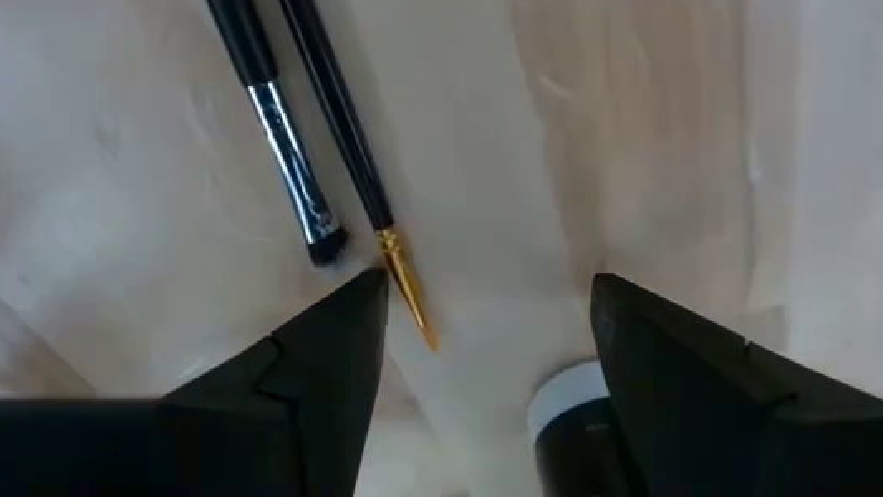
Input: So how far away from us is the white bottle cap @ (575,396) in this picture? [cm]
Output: 12.0 cm, roughly.
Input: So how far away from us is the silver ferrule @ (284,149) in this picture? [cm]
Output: 9.1 cm, roughly.
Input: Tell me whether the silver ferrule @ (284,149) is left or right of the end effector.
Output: Should be left.
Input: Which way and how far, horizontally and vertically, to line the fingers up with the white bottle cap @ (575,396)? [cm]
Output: Shift it 1.9 cm right and 2.7 cm down.
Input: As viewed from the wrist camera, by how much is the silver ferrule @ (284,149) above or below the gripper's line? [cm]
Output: Go 3.2 cm up.
